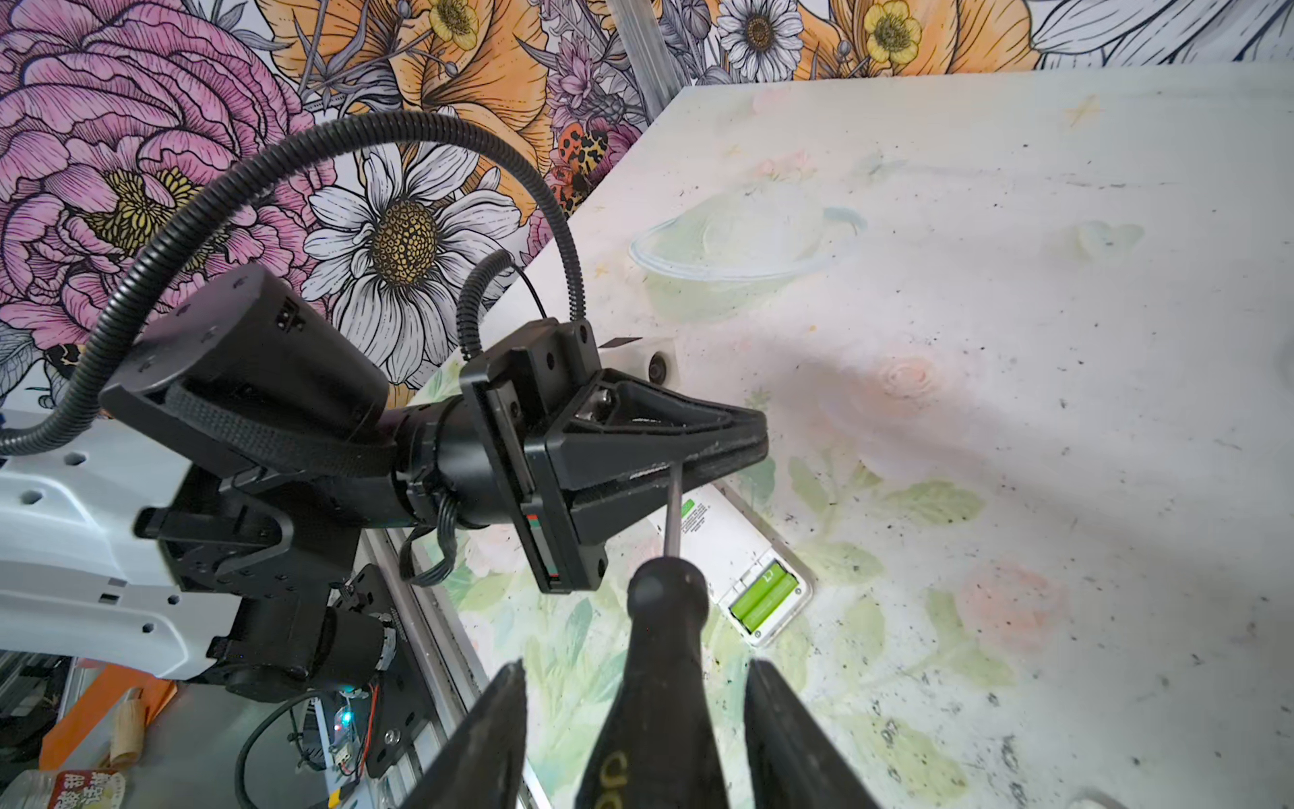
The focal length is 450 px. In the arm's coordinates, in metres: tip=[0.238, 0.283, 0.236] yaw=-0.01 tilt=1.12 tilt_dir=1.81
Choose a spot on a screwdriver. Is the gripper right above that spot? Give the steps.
Screwdriver: pixel (674, 504)
Spot straight below the gripper: (811, 729)
Gap right in the picture ≈ -0.002 m
Gap up in the picture ≈ 0.054 m
Picture right, in the arm's axes = (cos(yaw), sin(yaw)) = (cos(-0.01), sin(-0.01)) = (1.000, -0.010)
Picture up, in the arm's axes = (-sin(yaw), cos(yaw)) = (0.010, 1.000)
Move = gap right × picture right + gap up × picture up = -0.002 × (1.000, -0.010) + 0.054 × (0.010, 1.000) = (-0.001, 0.054) m
Goal = tip + move = (0.238, 0.283) + (-0.001, 0.054) = (0.237, 0.337) m
Distance to move = √((-0.001)² + 0.054²) = 0.054 m
Lined up (within 0.02 m)? 0.054 ≥ 0.02, so no
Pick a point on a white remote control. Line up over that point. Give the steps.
White remote control: pixel (706, 533)
Spot straight below the gripper: (811, 729)
Gap right in the picture ≈ -0.046 m
Gap up in the picture ≈ 0.114 m
Picture right, in the arm's axes = (cos(yaw), sin(yaw)) = (cos(-0.01), sin(-0.01)) = (1.000, -0.010)
Picture up, in the arm's axes = (-sin(yaw), cos(yaw)) = (0.010, 1.000)
Move = gap right × picture right + gap up × picture up = -0.046 × (1.000, -0.010) + 0.114 × (0.010, 1.000) = (-0.045, 0.114) m
Goal = tip + move = (0.238, 0.283) + (-0.045, 0.114) = (0.193, 0.397) m
Distance to move = √((-0.045)² + 0.114²) = 0.123 m
Lined up to begin with (within 0.02 m)? 0.123 ≥ 0.02, so no
